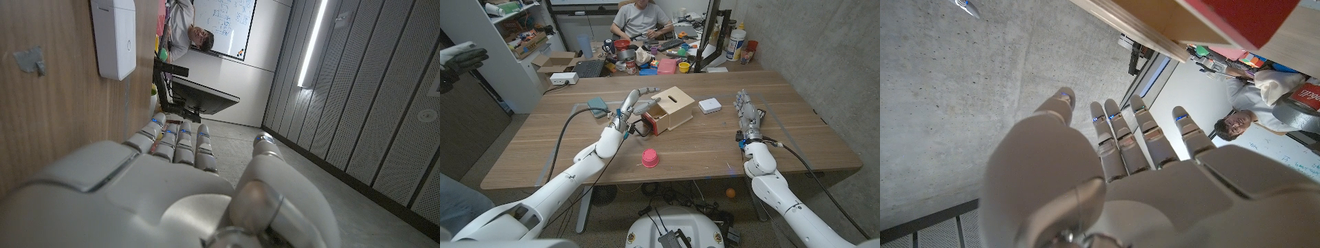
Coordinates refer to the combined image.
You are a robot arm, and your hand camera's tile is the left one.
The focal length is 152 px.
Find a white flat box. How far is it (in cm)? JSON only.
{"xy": [115, 38], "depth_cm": 19.2}
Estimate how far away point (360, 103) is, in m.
1.242
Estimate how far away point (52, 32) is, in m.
0.133
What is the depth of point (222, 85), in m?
2.205
